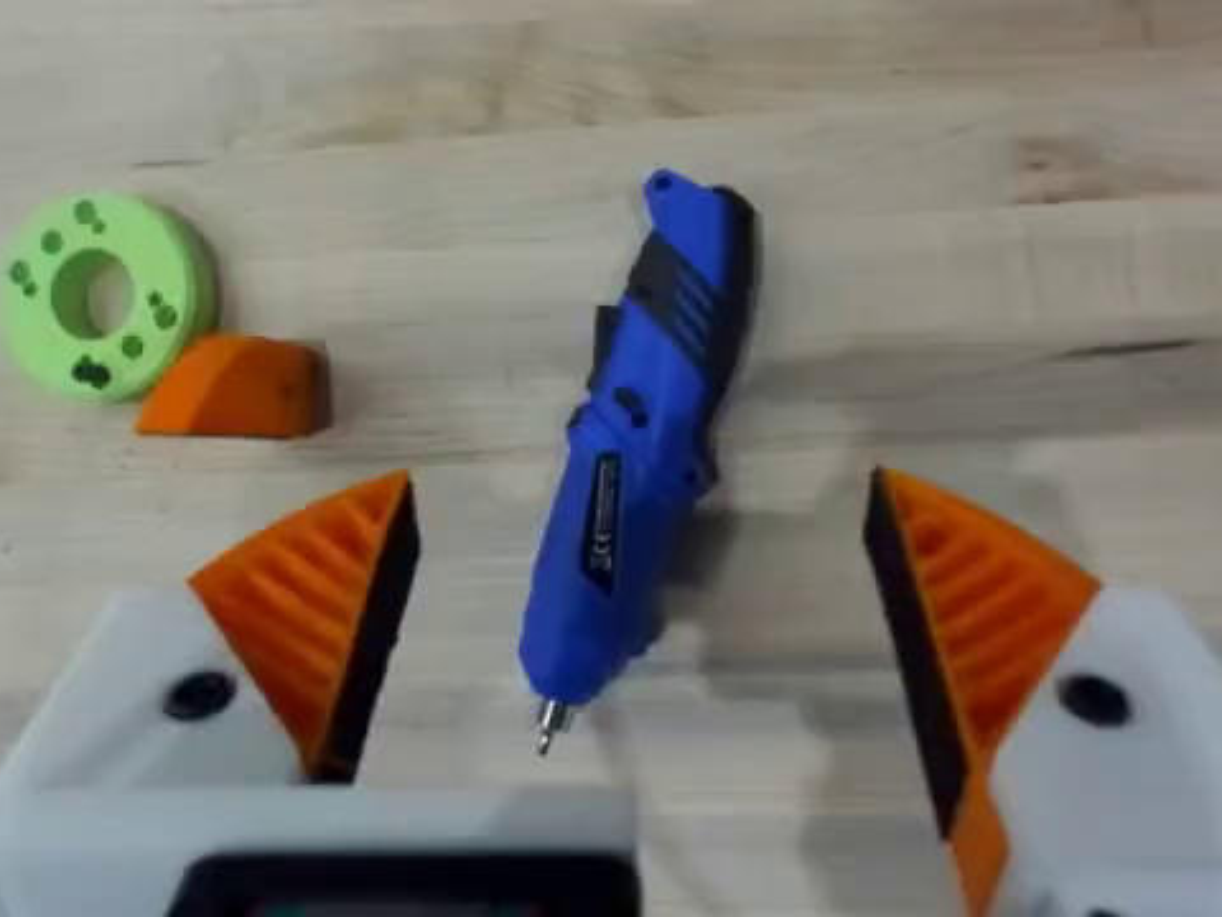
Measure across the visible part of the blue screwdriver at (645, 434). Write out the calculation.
True size ≈ 19.5 cm
Edges: (581, 705), (705, 187)
Size in pixels = √((705 - 581)² + (705 - 187)²) = 533 px
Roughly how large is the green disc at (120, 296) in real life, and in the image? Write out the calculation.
True size ≈ 9.0 cm
Edges: (1, 296), (212, 296)
Size in pixels = 212 - 1 = 211 px
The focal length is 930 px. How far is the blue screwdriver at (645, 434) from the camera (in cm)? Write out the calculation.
Distance from the camera = focal length · true size / size in pixels = 930 · 19.5 / 533 = 34.0 cm
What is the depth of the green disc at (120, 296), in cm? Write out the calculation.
Distance from the camera = focal length · true size / size in pixels = 930 · 9.0 / 211 = 39.7 cm
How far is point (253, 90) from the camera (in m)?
0.399
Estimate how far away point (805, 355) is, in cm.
36.9
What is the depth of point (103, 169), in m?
0.408
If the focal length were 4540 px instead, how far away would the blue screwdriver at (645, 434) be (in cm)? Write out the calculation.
Distance from the camera = focal length · true size / size in pixels = 4540 · 19.5 / 533 = 166.1 cm
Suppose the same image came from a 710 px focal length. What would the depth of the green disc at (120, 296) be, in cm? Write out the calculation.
Distance from the camera = focal length · true size / size in pixels = 710 · 9.0 / 211 = 30.3 cm
